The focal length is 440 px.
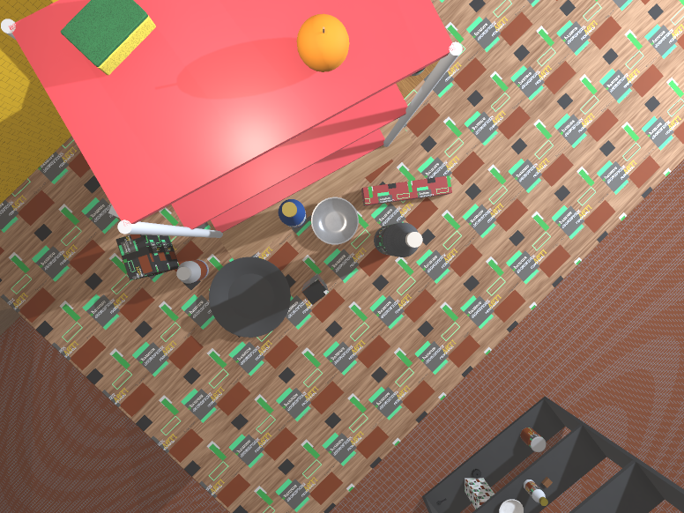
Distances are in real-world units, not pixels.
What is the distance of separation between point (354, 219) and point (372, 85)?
0.556 m

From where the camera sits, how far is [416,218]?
114.0 centimetres

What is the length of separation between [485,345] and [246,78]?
0.912 metres

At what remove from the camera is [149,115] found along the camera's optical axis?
0.553 meters

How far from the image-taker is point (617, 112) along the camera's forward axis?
3.821 feet

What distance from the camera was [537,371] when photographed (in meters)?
2.152

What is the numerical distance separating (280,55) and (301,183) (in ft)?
1.811

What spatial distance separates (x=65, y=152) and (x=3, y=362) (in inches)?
57.32

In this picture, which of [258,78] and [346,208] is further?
[346,208]

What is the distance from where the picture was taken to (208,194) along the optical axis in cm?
82.7

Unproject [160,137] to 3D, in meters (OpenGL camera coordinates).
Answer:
(-0.229, 0.150, -0.555)

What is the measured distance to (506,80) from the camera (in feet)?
3.750

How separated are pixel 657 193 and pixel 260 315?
209.2 centimetres

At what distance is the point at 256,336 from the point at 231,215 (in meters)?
0.309

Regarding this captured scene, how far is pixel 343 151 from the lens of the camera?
111.1 centimetres

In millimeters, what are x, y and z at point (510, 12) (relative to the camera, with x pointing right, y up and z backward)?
(436, 631, -1138)

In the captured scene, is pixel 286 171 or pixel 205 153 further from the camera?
pixel 286 171

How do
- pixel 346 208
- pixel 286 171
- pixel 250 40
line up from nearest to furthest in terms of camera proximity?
pixel 250 40 < pixel 286 171 < pixel 346 208

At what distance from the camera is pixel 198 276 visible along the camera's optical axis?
3.352 ft

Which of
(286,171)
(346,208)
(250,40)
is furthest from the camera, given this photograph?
(346,208)

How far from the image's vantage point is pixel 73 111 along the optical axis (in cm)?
54.7

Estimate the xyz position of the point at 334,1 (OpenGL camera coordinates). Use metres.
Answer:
(-0.010, 0.327, -0.563)
